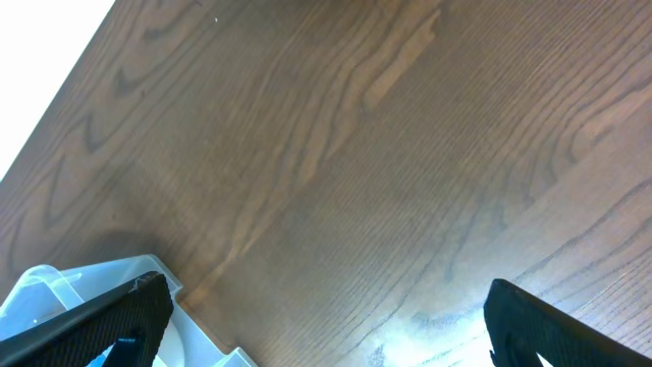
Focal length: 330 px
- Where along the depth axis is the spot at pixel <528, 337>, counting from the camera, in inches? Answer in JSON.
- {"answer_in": 3.0}
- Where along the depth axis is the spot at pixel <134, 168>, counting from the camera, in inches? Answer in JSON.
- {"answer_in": 17.0}
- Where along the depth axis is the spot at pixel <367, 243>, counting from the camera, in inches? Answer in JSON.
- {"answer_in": 14.1}
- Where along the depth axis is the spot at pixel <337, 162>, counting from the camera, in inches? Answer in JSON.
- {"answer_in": 14.2}
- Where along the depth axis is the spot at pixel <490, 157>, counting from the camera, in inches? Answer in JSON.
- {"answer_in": 12.7}
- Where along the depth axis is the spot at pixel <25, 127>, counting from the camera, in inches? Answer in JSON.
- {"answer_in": 18.8}
